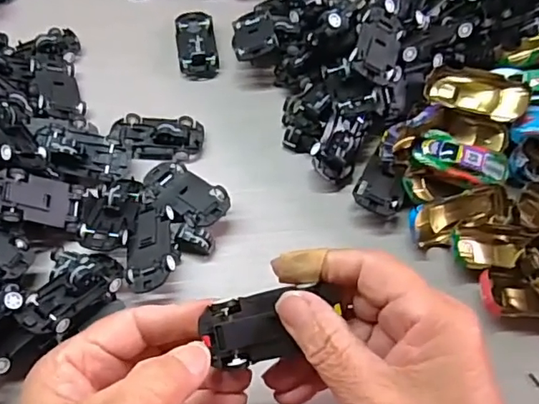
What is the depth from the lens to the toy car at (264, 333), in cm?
24.6
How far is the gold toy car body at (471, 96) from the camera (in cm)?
36.0
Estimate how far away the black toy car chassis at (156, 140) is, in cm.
37.2
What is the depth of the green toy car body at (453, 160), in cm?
34.9
